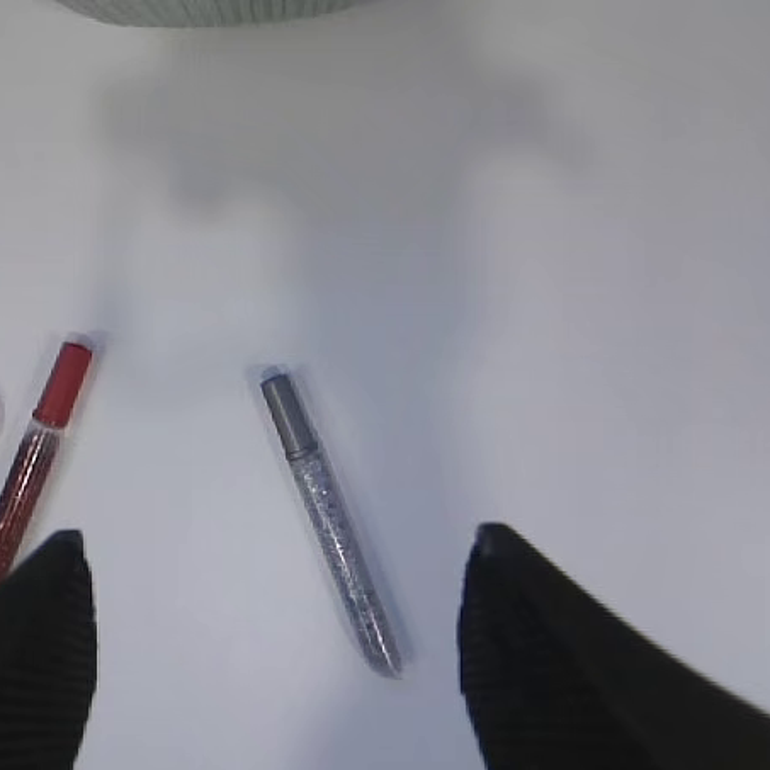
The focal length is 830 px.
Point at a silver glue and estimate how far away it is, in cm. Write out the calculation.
Position in the image: (327, 517)
Opposite edges: (272, 372), (391, 675)
Size in the image = √((391 − 272)² + (675 − 372)²) = 326 px
True size ≈ 13.0 cm
Depth = focal length × true size / size in the image = 830 × 13.0 / 326 = 33.1 cm
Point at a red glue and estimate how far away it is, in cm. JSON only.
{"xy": [24, 493], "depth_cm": 33.1}
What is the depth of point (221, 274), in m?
0.332
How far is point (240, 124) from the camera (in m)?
0.326
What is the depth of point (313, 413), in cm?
33.6
